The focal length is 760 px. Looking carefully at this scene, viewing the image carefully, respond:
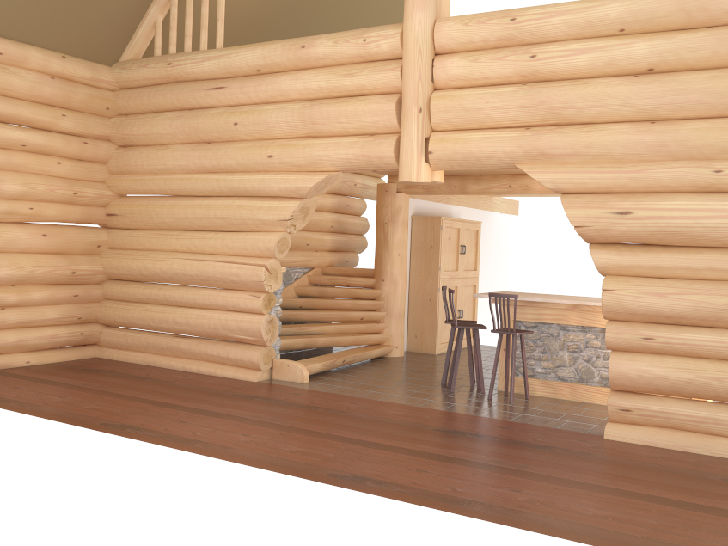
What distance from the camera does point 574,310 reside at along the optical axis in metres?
9.56

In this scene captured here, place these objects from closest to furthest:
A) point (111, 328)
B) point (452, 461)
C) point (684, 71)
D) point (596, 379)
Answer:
point (452, 461), point (684, 71), point (596, 379), point (111, 328)

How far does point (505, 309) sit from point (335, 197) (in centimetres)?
467

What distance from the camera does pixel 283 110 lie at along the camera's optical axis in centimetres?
978

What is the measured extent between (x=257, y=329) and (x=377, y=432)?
2968mm

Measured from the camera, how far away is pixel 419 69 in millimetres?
8717

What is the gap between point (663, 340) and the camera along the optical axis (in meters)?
7.45

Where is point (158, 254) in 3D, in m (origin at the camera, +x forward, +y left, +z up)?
(11.00, 2.97, 0.27)

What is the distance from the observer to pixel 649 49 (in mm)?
7545

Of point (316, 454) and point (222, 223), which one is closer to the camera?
point (316, 454)

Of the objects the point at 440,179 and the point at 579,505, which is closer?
the point at 579,505

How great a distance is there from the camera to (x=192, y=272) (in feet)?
34.4

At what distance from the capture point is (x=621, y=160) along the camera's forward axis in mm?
7710

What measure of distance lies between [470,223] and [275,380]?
5.71m

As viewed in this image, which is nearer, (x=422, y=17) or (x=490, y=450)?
(x=490, y=450)

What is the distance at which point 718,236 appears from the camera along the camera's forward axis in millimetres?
7184

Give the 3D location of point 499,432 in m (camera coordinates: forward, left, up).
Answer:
(7.72, -1.37, -1.61)

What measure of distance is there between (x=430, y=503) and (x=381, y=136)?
490 cm

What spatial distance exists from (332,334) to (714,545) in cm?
777

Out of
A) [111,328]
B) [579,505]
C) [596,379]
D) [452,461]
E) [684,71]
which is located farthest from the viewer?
[111,328]

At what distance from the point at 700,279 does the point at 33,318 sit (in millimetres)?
8490

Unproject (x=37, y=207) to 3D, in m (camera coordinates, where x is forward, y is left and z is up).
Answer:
(10.55, 4.54, 0.91)

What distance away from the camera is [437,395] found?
9545mm
